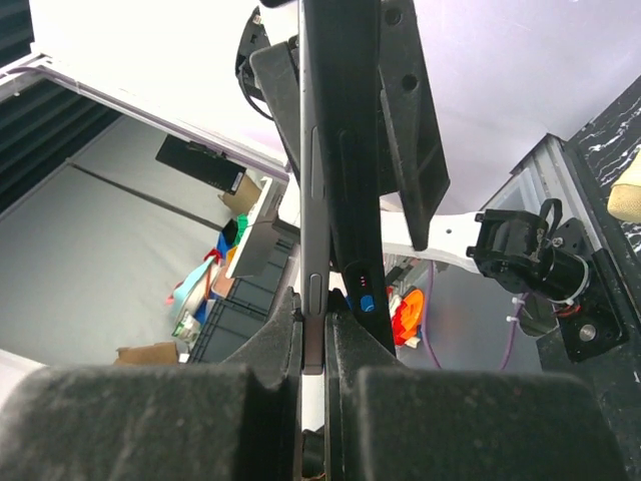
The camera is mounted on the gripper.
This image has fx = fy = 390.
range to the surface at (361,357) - 0.082 metres
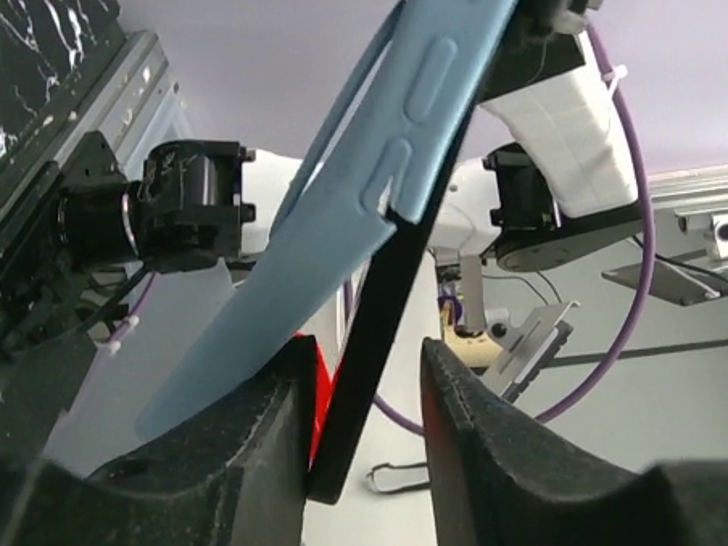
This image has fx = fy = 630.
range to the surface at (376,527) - 2.343 metres
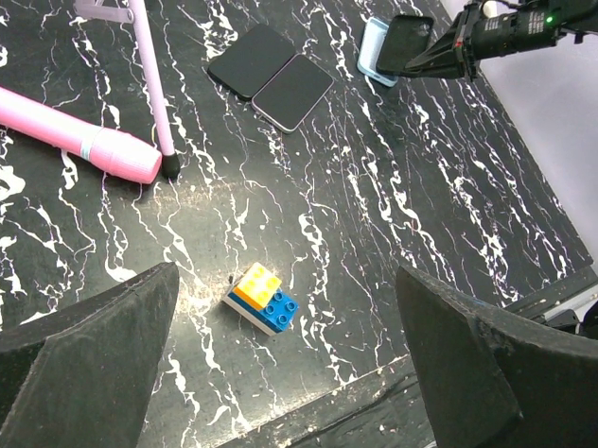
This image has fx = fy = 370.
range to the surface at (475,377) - 0.087 metres
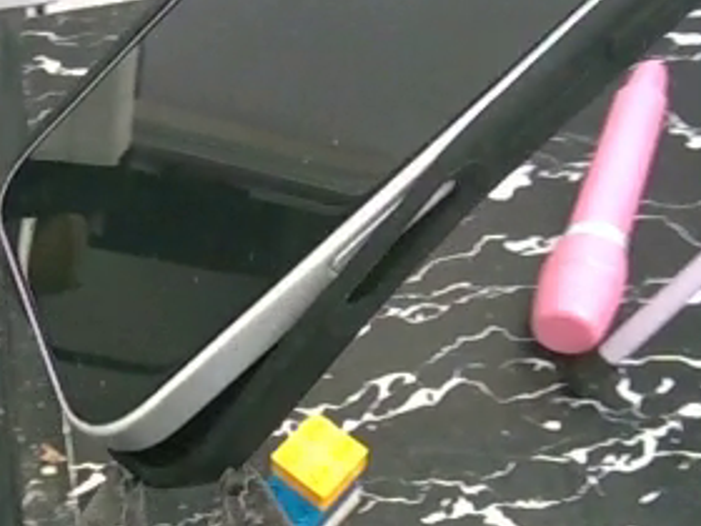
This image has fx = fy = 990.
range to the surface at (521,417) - 0.543 metres
